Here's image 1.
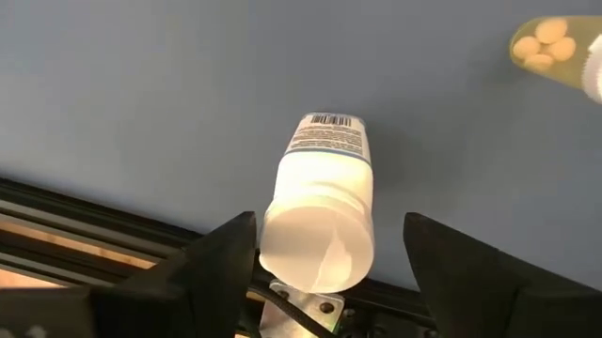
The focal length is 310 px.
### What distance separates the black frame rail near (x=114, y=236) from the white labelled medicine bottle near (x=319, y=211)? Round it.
19 cm

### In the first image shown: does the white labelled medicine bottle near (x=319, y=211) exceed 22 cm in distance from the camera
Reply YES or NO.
NO

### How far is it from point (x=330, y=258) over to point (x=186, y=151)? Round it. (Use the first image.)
13 cm

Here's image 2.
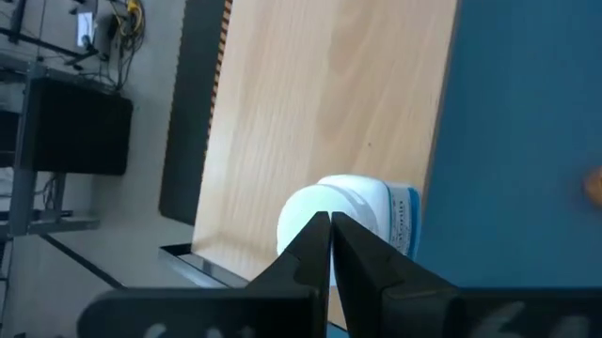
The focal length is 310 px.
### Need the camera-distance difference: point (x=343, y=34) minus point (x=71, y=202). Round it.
-250 cm

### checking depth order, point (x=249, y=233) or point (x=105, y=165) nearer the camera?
Point (x=249, y=233)

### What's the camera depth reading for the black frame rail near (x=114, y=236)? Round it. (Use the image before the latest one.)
22 cm

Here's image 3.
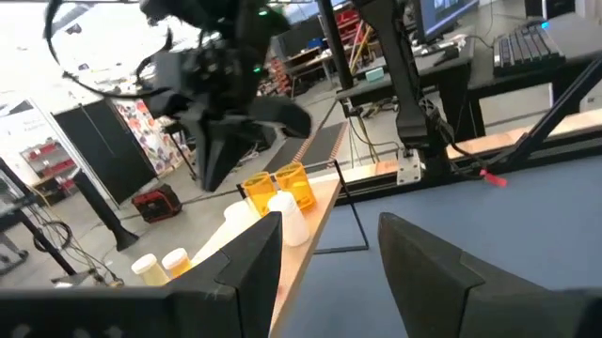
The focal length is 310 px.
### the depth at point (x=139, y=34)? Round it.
405 cm

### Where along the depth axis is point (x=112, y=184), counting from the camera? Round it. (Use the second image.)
236 cm

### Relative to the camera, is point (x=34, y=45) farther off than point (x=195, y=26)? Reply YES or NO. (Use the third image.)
YES

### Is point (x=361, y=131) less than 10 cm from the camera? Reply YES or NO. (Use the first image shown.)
NO

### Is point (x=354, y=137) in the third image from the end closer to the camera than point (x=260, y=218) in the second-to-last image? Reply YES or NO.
YES

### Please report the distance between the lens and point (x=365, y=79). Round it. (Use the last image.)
110 cm

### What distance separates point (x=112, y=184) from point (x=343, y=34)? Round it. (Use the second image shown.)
264 cm

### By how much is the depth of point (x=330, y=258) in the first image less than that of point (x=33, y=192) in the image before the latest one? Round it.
204 cm

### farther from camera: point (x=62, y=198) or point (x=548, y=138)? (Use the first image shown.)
Point (x=62, y=198)

